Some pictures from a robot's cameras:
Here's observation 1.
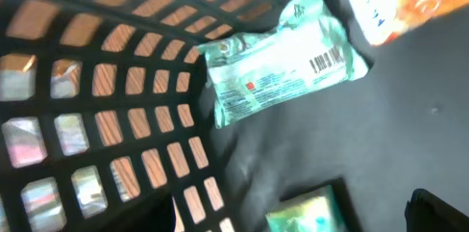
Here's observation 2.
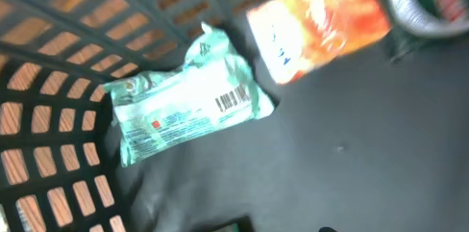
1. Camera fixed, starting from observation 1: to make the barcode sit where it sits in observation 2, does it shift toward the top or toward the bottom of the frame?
toward the bottom
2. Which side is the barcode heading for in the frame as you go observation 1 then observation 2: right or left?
left
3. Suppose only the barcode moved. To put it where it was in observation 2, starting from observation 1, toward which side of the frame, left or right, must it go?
left
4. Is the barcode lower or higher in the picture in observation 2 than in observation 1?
lower
